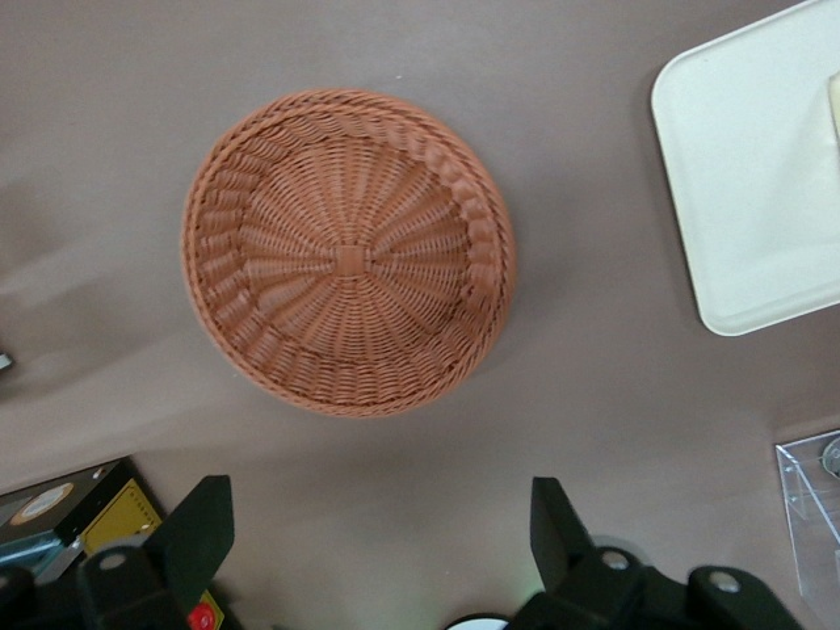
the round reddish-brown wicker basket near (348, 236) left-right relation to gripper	Left.
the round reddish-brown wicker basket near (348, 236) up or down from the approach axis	Up.
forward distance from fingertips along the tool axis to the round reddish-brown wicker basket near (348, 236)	0.329 m.
